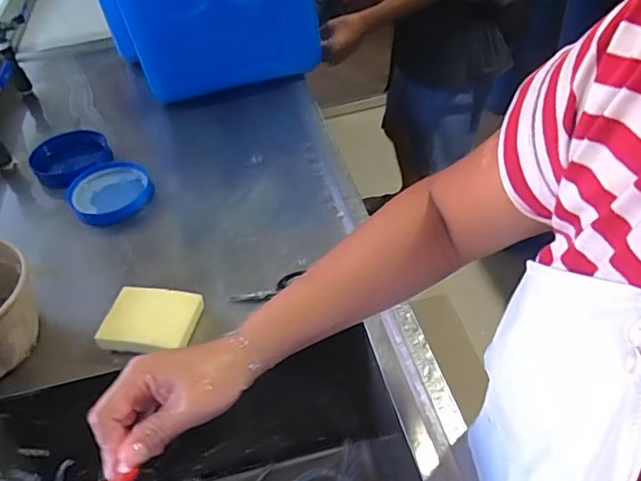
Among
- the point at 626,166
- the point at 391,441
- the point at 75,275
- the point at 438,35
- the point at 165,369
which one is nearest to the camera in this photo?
the point at 626,166

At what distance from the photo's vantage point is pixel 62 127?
45.90 inches

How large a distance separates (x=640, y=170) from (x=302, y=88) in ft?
2.702

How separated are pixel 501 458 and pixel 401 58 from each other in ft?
3.214

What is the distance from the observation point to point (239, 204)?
2.587 ft

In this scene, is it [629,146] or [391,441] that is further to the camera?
[391,441]

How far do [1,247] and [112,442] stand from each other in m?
0.390

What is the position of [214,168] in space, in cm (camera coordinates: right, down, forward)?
(-17.1, -11.6, 84.9)

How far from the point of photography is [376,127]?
8.032 feet

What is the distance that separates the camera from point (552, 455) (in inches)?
10.93

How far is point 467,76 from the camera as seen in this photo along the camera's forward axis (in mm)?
1163

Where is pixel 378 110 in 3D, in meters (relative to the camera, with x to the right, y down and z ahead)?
(0.265, -0.600, 2.439)

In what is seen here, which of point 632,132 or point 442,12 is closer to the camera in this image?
point 632,132

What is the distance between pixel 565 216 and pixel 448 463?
31.1cm

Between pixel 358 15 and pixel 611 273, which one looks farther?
pixel 358 15

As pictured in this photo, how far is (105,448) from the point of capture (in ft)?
1.144

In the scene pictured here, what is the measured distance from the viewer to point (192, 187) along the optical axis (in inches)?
32.04

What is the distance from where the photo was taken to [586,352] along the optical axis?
0.258 metres

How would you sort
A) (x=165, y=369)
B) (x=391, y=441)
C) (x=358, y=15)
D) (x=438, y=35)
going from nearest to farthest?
(x=165, y=369)
(x=391, y=441)
(x=358, y=15)
(x=438, y=35)

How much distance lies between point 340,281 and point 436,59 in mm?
888

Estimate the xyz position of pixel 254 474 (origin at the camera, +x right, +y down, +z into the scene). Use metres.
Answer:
(-0.105, 0.371, 0.842)

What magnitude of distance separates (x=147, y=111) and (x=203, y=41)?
0.161 m

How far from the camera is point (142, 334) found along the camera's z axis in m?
0.596
